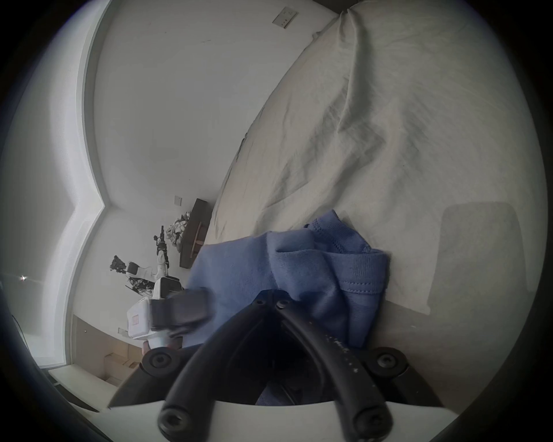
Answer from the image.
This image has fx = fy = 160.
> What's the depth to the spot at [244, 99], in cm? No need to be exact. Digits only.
99
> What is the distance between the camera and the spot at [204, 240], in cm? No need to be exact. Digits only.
168
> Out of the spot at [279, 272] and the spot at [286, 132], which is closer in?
spot at [279, 272]
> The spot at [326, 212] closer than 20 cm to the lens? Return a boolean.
true
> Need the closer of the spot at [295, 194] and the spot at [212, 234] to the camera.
spot at [295, 194]
